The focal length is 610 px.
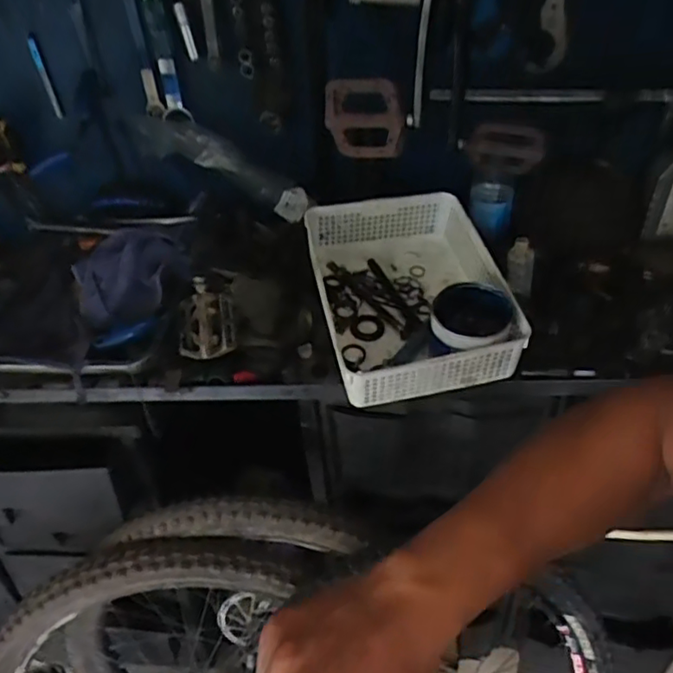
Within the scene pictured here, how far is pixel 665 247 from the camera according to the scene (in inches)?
42.48

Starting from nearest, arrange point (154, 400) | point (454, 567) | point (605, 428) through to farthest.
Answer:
point (454, 567) → point (605, 428) → point (154, 400)

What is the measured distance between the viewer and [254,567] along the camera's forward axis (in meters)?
0.911

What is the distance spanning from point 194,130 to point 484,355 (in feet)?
2.004

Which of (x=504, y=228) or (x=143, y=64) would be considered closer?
(x=143, y=64)

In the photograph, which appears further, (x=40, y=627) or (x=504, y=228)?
(x=504, y=228)

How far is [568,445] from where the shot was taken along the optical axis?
42.0 centimetres

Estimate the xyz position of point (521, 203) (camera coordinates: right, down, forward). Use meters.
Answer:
(0.317, -0.228, 1.054)

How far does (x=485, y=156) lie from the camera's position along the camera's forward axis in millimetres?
878

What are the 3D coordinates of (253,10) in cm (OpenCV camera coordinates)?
(-13.0, -50.6, 95.4)

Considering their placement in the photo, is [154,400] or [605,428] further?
[154,400]

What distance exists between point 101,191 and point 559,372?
82.8cm

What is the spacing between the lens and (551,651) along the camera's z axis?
3.903ft

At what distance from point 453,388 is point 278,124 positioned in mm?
589

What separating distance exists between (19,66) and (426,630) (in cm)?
107.9

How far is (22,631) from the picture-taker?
935 mm

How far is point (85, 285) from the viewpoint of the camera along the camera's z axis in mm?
918

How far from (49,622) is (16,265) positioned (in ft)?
2.209

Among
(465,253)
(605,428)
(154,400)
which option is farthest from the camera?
(465,253)

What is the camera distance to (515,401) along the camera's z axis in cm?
84.2

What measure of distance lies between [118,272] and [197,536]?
0.419 meters

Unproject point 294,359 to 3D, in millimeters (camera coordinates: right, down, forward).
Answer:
(-62, 34, 909)

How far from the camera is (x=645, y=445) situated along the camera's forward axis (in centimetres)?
40.5
